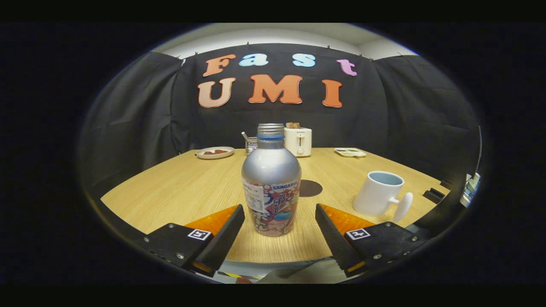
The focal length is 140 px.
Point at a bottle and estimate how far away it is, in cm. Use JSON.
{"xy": [271, 169], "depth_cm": 12.7}
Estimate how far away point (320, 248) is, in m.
0.137
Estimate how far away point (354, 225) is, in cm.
8.8
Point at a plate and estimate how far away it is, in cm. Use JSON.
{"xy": [213, 156], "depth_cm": 61.5}
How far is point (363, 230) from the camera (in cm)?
7.0
